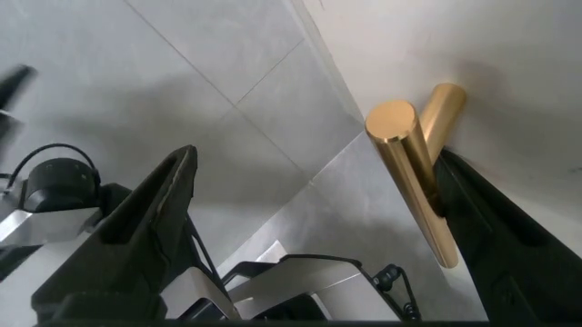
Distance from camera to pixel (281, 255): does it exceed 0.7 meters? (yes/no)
yes
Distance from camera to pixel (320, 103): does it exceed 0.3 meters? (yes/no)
yes
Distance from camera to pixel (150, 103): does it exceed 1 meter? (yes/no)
no
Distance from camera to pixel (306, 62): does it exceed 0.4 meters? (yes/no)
yes
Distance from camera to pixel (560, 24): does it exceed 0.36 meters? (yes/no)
no
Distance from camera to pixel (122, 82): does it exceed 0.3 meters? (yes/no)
yes
